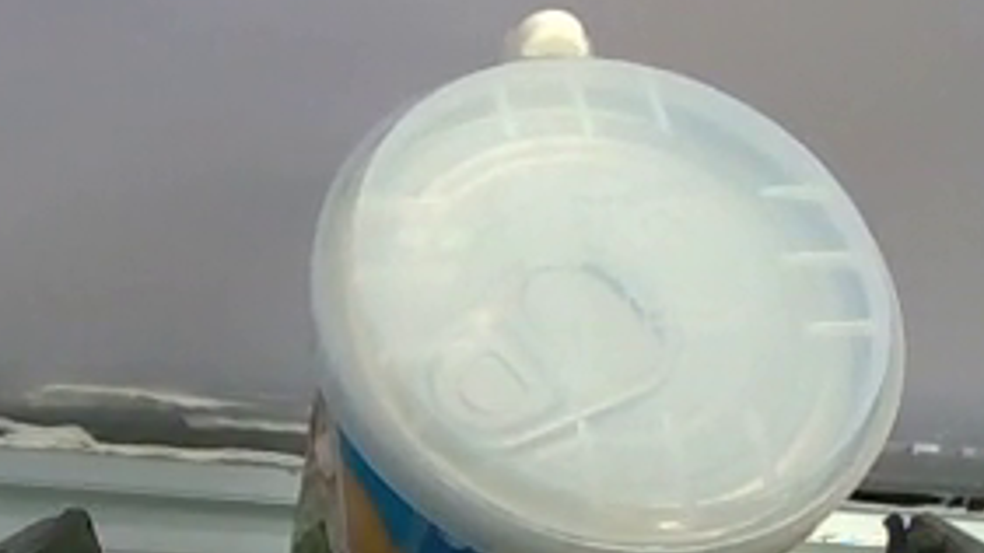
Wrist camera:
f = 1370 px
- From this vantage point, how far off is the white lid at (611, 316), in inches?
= 5.8
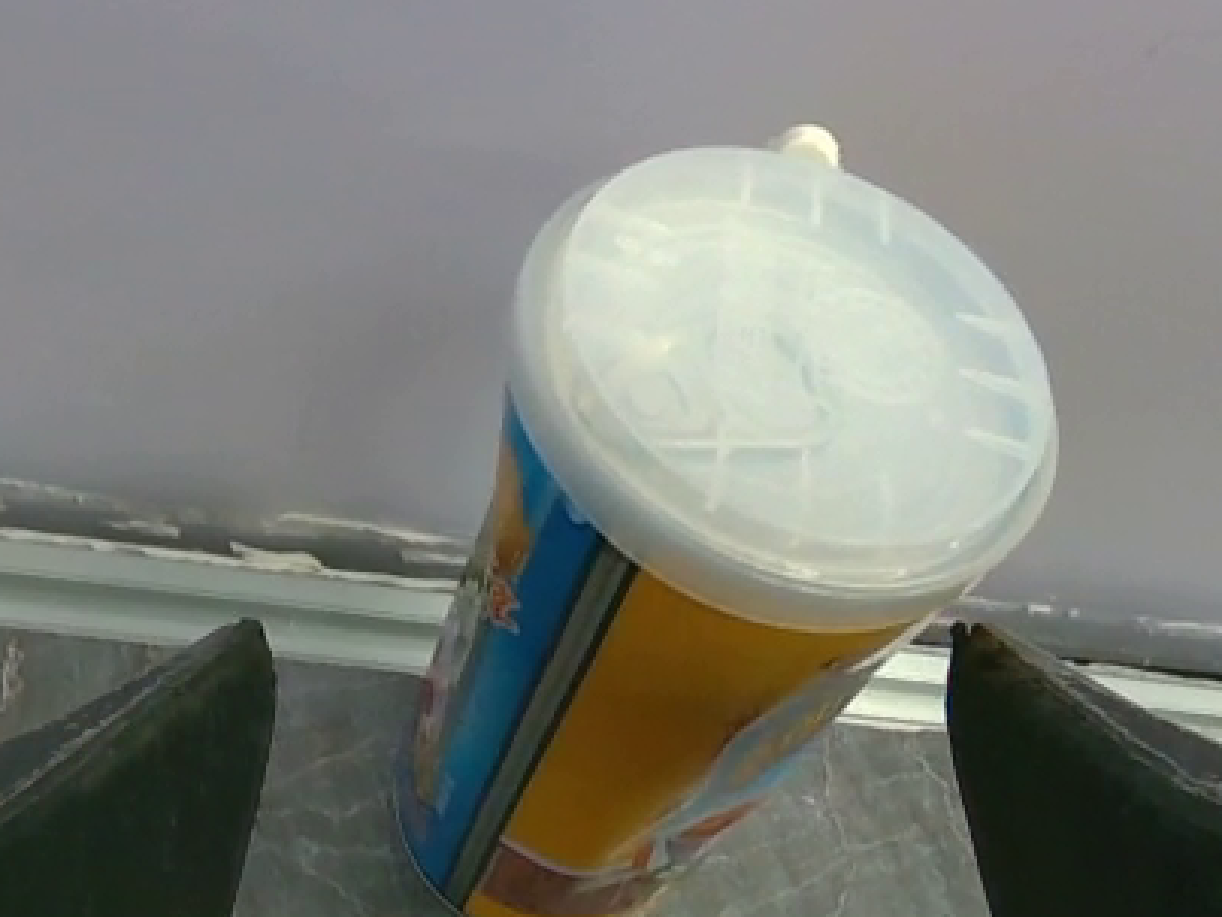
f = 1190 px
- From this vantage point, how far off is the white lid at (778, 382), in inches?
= 5.2
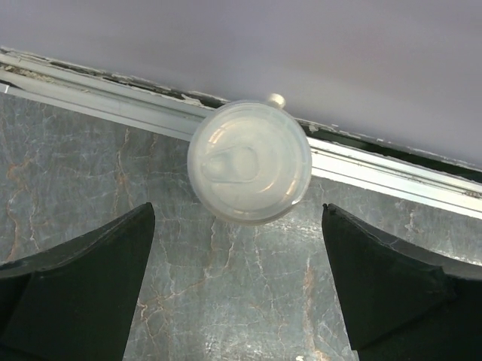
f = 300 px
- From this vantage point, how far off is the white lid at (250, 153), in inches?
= 6.1
